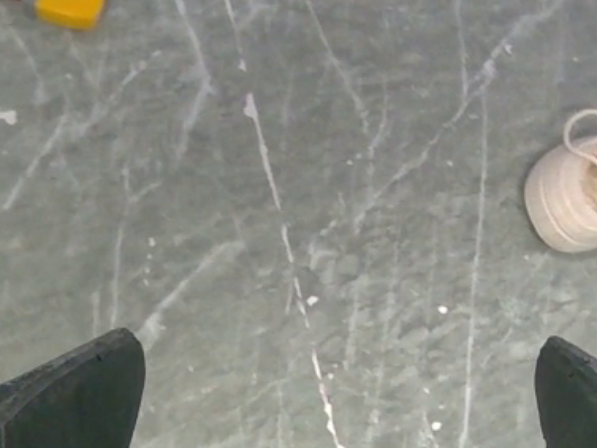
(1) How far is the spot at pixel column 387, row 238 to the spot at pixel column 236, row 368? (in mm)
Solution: 163
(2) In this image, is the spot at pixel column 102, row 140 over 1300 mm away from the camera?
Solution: No
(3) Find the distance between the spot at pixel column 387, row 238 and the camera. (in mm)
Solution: 567
